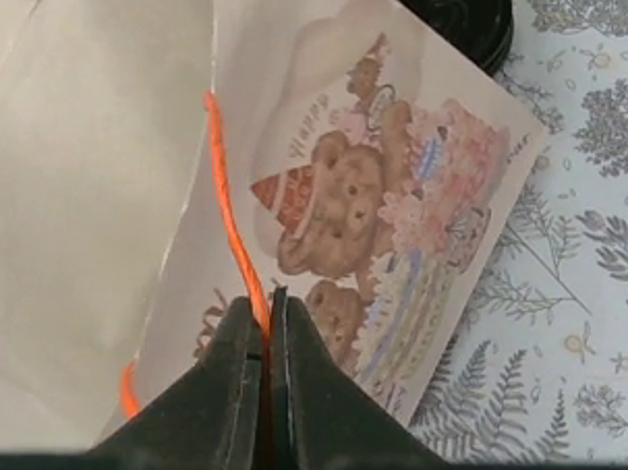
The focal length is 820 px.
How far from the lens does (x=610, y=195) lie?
1.516 feet

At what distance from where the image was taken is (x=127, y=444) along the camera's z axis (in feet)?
0.274

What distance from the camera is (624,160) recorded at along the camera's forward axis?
18.31 inches

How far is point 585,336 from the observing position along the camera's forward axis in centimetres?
44.4

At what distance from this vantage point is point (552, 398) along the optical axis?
44.0 cm

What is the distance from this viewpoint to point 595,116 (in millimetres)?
479

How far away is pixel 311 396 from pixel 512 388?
0.373m

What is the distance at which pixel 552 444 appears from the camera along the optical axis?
1.421 ft

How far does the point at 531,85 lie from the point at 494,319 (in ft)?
0.480

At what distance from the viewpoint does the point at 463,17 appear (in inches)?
19.68

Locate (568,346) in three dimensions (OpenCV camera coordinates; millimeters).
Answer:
(137, 60, 445)

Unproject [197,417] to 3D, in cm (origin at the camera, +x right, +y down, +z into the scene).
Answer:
(-1.3, 2.0, 9.0)

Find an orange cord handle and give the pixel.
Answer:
[222, 191]

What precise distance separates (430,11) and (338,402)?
1.480ft
